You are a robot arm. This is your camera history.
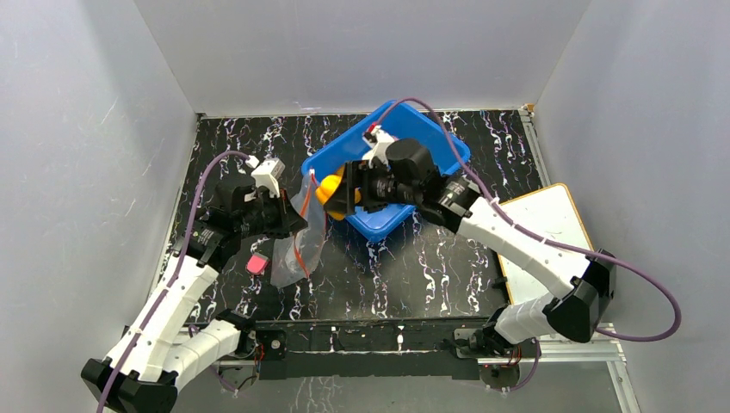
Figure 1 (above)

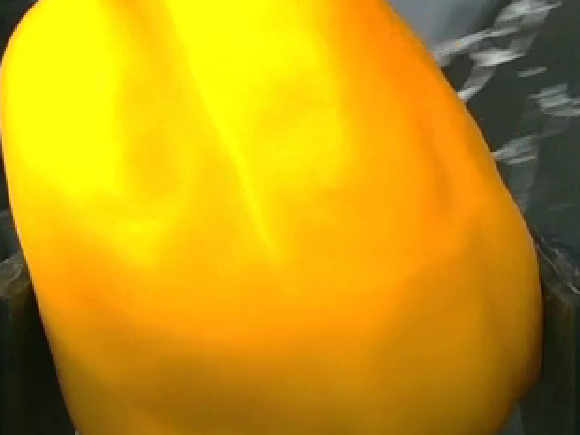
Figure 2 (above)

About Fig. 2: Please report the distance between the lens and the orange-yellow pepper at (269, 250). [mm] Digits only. 98
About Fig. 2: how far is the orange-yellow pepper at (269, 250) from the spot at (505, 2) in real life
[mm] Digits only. 357
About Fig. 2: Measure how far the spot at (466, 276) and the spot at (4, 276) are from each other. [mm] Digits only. 63
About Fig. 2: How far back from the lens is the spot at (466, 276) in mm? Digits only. 101
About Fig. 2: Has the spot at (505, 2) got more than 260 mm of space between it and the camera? Yes.
